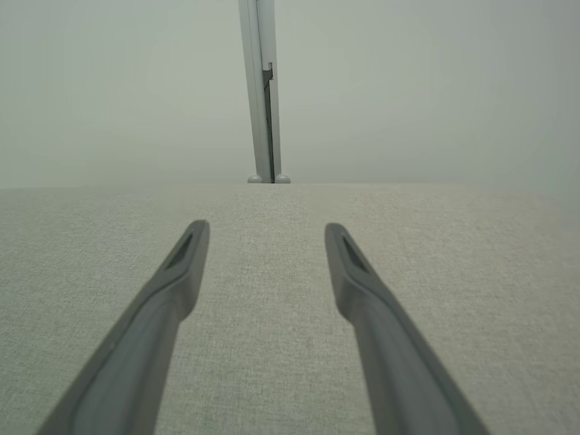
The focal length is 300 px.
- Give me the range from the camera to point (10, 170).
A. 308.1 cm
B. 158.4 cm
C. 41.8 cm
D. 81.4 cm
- D.
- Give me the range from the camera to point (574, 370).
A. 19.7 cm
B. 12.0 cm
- A.
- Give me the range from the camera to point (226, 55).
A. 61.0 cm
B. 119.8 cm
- A.
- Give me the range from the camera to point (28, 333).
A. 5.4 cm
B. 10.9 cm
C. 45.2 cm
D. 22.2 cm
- D.
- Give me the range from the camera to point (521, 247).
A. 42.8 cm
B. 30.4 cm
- B.
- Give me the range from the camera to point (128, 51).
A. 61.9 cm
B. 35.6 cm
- A.
